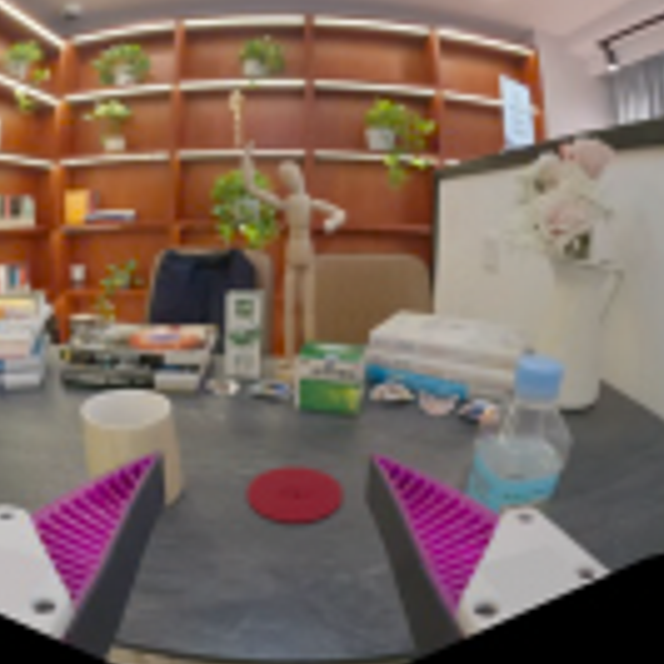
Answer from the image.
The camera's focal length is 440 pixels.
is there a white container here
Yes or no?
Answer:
yes
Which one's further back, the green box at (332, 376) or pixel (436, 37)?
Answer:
pixel (436, 37)
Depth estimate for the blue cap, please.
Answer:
23.7 cm
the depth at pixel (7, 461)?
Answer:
35.0 cm
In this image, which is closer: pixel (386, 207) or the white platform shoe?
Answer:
I can't spot any white platform shoe.
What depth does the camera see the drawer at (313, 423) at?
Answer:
I can't spot any drawer.
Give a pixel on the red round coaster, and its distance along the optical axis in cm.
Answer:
(297, 496), 38.3 cm
